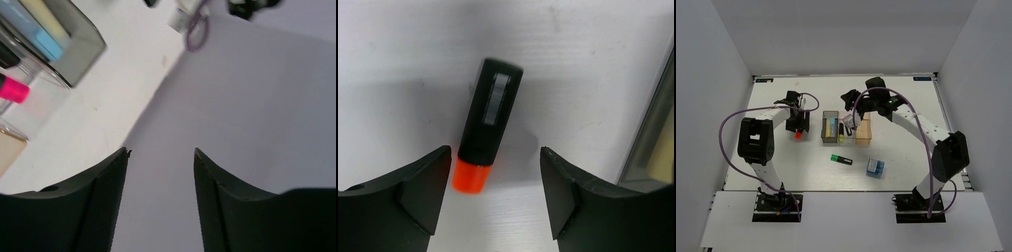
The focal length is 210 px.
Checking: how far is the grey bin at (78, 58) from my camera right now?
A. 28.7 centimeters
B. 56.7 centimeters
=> A
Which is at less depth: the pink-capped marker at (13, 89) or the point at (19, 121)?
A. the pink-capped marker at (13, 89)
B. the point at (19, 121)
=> A
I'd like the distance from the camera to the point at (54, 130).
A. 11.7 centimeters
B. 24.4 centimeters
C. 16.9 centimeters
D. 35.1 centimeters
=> D
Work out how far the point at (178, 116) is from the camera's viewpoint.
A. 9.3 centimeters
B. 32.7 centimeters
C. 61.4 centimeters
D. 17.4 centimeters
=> C
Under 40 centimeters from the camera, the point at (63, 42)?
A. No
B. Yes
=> B
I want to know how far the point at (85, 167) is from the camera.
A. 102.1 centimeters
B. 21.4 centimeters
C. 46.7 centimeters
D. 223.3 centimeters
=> C
